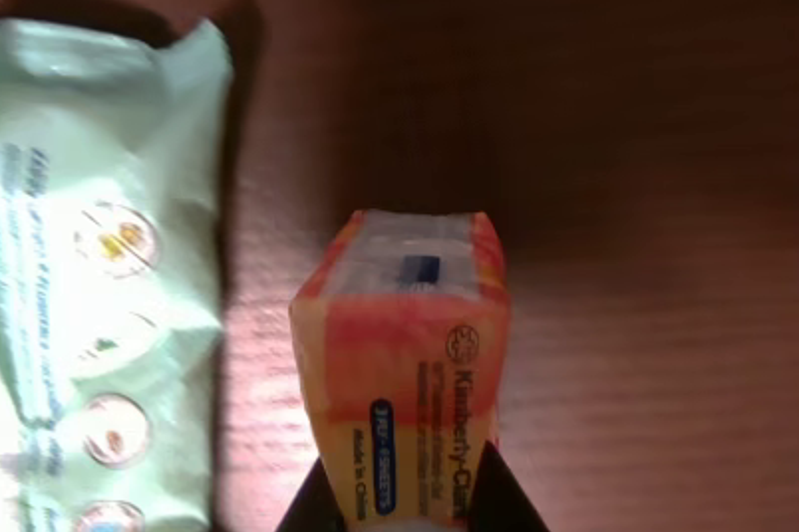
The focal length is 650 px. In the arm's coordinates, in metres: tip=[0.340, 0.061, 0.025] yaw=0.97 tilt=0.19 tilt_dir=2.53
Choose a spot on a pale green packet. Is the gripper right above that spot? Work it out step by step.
Pale green packet: at (96, 108)
Going straight down, the gripper lands at: (393, 398)
Offset right in the image ≈ -0.045 m
Offset up in the image ≈ 0.057 m
Image right, in the arm's axes = (cos(yaw), sin(yaw)) = (cos(0.97), sin(0.97)) = (0.565, 0.825)
Image up, in the arm's axes = (-sin(yaw), cos(yaw)) = (-0.825, 0.565)
Move = offset right · image right + offset up · image up = -0.045 · (0.565, 0.825) + 0.057 · (-0.825, 0.565) = (-0.072, -0.005) m
New position = tip + move = (0.340, 0.061) + (-0.072, -0.005) = (0.268, 0.056) m
Distance to move = √((-0.072)² + (-0.005)²) = 0.072 m
Lined up (within 0.02 m)? 0.072 ≥ 0.02, so no
